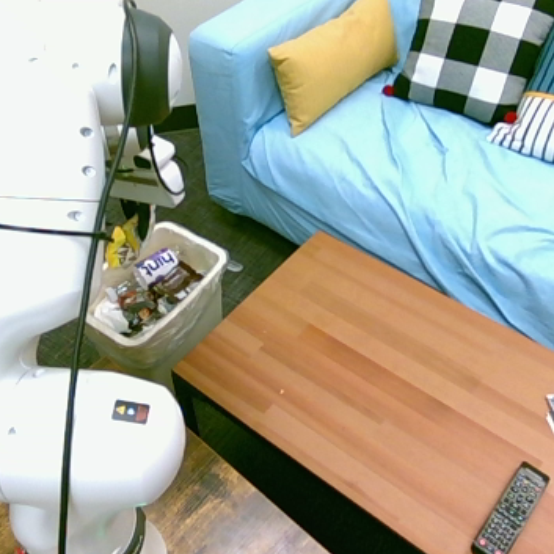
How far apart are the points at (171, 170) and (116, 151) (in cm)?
14.7
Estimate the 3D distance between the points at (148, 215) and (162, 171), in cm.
13.5
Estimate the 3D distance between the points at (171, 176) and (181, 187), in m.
0.034
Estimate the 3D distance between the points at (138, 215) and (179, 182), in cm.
11.9
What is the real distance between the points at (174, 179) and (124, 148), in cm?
15.1
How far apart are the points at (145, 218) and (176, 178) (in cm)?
12.5
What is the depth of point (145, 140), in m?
0.932
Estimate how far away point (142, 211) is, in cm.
112.8
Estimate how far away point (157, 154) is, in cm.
103.7
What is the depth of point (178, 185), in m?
1.072
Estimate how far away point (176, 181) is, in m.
1.066
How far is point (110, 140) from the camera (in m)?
0.911
